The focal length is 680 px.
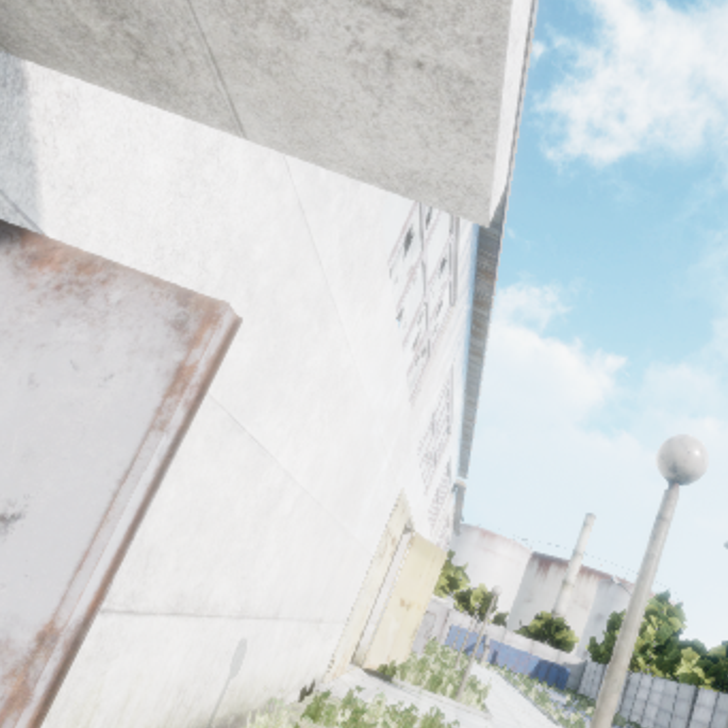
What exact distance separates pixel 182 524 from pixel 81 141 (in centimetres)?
248

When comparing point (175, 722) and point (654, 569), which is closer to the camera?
point (654, 569)

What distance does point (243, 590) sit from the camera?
19.8 ft

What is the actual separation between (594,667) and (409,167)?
221 feet

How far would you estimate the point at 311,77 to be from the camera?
1.74 meters

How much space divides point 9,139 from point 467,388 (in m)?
16.6

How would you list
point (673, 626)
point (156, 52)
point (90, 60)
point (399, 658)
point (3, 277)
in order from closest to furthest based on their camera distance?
point (3, 277)
point (156, 52)
point (90, 60)
point (399, 658)
point (673, 626)

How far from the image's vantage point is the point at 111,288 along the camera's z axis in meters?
1.43

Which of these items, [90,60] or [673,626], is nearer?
[90,60]

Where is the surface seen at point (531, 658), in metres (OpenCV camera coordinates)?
(15.22, 27.05, 57.53)

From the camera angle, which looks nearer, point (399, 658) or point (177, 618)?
point (177, 618)

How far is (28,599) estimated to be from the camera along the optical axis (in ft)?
4.01

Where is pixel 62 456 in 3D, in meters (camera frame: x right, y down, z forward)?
(-0.52, 0.18, 1.31)

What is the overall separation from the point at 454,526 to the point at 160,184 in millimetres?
41807

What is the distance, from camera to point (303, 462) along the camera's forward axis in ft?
21.3

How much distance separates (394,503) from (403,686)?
22.9ft

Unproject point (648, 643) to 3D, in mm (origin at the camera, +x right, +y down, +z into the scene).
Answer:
(23603, 23304, 50946)

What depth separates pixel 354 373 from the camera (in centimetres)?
716

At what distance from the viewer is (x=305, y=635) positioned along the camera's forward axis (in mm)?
9271

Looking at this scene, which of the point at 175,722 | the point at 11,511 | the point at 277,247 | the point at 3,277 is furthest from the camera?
the point at 175,722

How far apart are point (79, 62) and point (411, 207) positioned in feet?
18.3

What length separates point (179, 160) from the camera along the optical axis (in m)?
3.30

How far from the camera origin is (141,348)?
138cm
